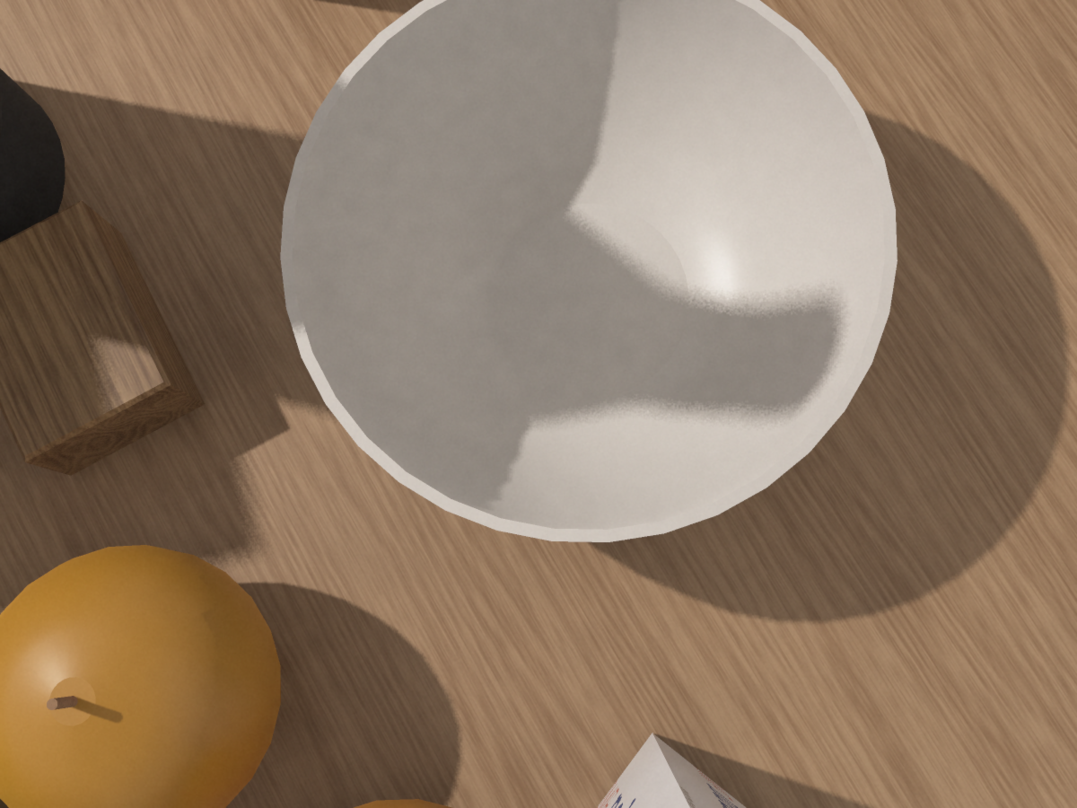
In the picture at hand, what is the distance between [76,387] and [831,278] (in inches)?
8.17

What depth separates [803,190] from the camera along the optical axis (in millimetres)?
323

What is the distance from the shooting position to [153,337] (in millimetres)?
333

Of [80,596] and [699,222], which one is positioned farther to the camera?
[699,222]

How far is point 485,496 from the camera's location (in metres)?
0.304

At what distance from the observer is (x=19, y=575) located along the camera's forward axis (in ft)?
1.137

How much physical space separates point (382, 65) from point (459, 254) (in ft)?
0.209

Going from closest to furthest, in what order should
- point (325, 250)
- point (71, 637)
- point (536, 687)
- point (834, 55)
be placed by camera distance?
point (71, 637)
point (325, 250)
point (536, 687)
point (834, 55)

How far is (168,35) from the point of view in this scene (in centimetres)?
37.7

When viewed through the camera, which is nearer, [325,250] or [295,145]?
[325,250]

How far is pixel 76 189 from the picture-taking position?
1.209 ft

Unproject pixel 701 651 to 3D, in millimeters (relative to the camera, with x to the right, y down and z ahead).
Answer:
(46, 70, 333)

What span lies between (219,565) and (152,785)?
8.2 cm

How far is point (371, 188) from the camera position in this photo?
0.328m

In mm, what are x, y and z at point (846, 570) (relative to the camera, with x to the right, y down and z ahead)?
(88, 47, 335)

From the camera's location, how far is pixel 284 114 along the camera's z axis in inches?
14.55

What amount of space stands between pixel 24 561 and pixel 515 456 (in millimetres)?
150
